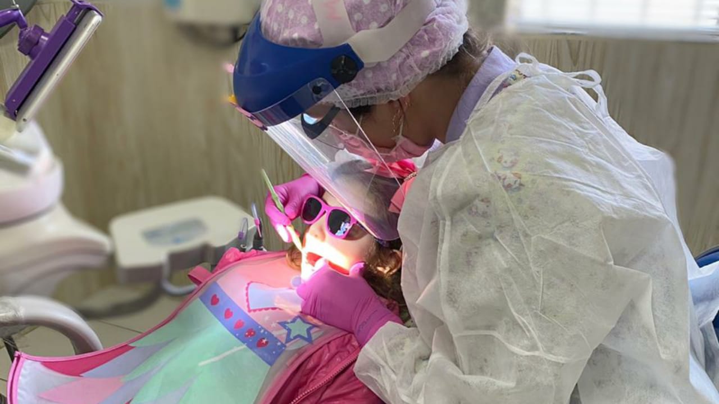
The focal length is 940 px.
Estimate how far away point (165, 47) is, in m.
0.872
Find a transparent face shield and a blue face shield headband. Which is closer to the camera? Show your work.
Transparent face shield: at (344, 163), depth ≈ 143.1 cm
Blue face shield headband: at (289, 79), depth ≈ 123.6 cm
Depths: 123.6 < 143.1
Answer: blue face shield headband
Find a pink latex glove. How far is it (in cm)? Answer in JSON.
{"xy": [345, 302], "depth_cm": 145.4}
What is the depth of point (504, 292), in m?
1.201
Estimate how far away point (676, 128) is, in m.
1.674
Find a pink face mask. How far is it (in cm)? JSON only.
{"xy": [384, 152], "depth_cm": 137.0}
